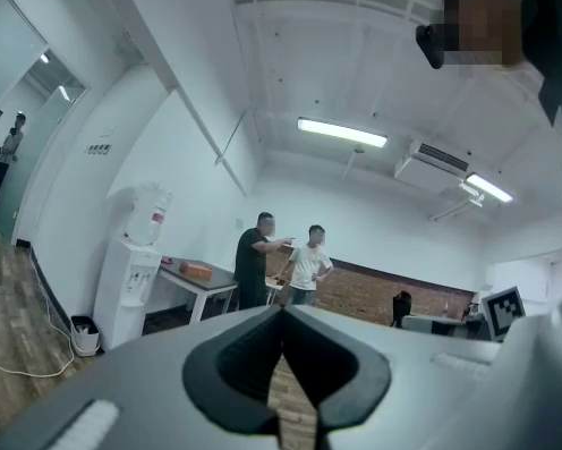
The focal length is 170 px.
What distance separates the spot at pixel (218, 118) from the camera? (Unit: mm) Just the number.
1639

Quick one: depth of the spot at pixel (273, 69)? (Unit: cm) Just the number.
178.1

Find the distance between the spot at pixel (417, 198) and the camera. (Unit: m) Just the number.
2.934

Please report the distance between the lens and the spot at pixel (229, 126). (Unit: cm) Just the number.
190.2

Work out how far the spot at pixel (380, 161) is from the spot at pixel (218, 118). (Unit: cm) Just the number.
257.6

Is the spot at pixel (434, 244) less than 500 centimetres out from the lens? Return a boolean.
True

